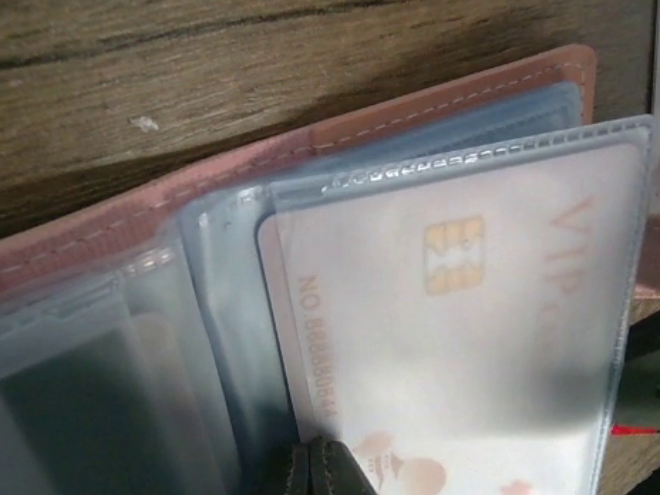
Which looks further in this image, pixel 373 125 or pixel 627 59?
pixel 627 59

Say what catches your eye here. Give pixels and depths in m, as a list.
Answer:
- card-bearing sleeve (471,354): 0.092 m

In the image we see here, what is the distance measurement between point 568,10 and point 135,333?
3.48 inches

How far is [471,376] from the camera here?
0.309 feet

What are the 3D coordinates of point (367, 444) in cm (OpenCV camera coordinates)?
(0.6, 3.4, 9.4)

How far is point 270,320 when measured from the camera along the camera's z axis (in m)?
0.077

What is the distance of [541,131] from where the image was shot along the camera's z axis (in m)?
0.090

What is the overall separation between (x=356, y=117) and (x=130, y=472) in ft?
0.181

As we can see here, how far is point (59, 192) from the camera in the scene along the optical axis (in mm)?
62

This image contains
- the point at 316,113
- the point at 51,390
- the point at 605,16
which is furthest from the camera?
the point at 605,16

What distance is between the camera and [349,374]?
0.282 feet

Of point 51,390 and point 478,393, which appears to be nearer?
point 51,390

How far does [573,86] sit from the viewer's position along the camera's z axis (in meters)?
0.093

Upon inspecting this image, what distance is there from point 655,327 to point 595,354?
0.039 ft

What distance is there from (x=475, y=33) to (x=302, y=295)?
0.161ft

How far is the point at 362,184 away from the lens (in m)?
0.074

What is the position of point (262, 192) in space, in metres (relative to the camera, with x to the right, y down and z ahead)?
(-0.008, -0.007, 0.069)

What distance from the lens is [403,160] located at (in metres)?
0.078
